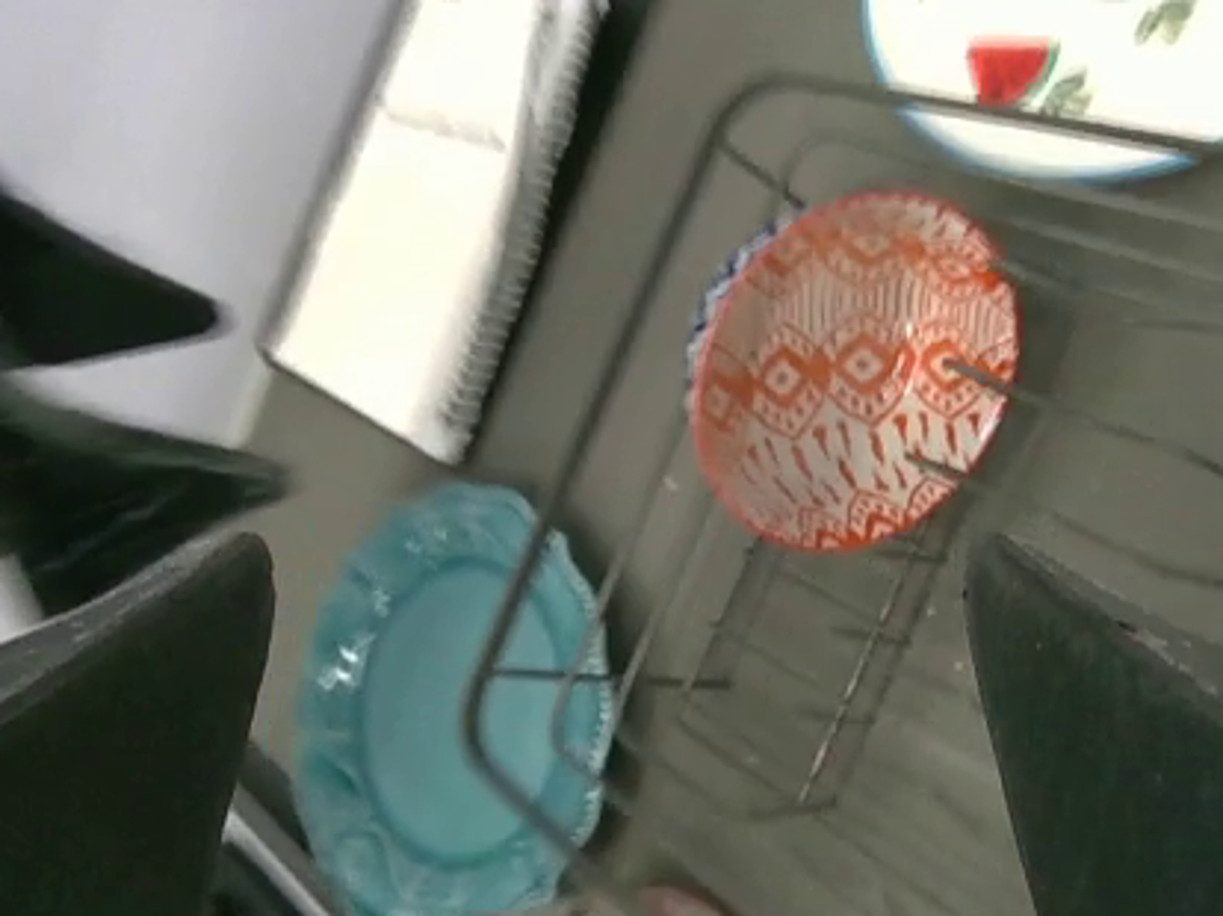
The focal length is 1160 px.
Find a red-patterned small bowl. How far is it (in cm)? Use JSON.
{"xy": [828, 388], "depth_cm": 36.4}
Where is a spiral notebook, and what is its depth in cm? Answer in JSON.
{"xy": [394, 323], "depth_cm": 63.0}
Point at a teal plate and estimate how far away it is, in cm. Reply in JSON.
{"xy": [415, 834], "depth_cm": 53.5}
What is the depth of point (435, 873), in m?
0.52
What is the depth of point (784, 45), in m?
0.52
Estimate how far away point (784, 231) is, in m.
0.34
